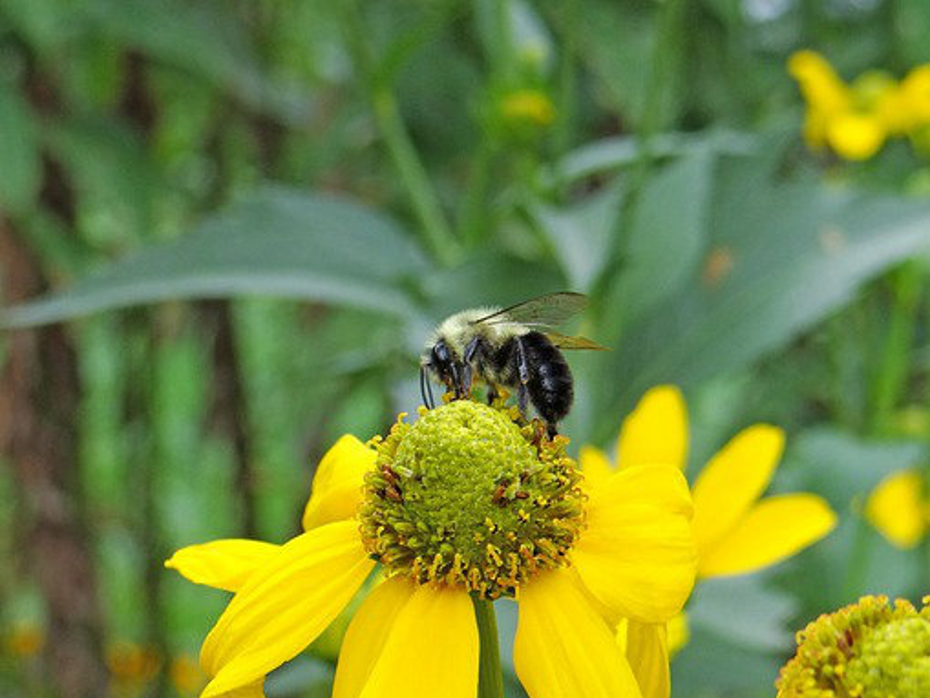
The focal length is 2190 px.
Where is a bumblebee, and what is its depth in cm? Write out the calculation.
Location: (508, 353)
Opposite edges: (419, 360), (603, 348)
Apparent span = sqrt((603 - 419)^2 + (360 - 348)^2) = 184 px
Physical span ≈ 1.6 cm
Distance = focal length * physical span / apparent span = 2190 * 1.6 / 184 = 19.0 cm
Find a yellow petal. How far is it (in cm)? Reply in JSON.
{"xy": [278, 618], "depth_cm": 15.4}
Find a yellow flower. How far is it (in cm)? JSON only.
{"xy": [717, 514], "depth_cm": 19.6}
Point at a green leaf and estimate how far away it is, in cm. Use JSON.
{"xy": [784, 269], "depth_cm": 26.2}
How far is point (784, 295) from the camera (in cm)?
25.8
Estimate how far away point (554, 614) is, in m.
0.156
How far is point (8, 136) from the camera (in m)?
0.270
